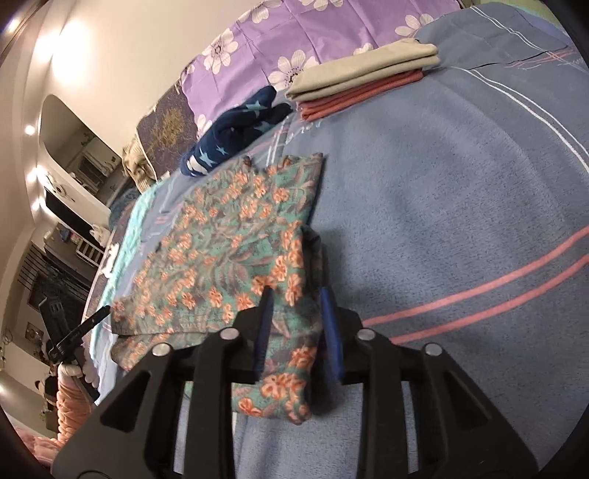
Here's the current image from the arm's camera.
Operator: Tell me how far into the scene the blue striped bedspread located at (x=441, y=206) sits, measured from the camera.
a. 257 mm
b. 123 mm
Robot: b
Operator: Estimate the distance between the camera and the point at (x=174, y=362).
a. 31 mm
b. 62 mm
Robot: b
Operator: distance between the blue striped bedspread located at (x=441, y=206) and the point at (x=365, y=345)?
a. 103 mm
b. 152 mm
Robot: a
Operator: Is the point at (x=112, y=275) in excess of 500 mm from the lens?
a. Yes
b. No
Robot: a
